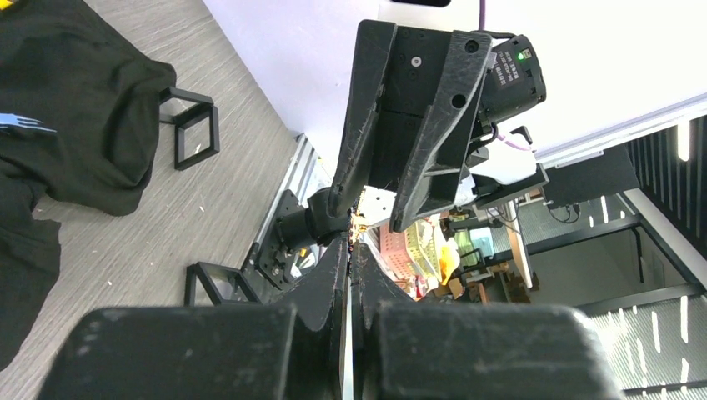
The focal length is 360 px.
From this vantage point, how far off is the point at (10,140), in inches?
It's about 10.3 in away.

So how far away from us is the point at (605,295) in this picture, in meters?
Around 4.605 m.

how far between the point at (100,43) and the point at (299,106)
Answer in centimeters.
I get 42.9 cm.

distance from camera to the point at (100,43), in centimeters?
40.9 cm or so.

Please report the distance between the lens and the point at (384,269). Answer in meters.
Its depth is about 1.034 m.

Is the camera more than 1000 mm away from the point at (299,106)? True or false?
False

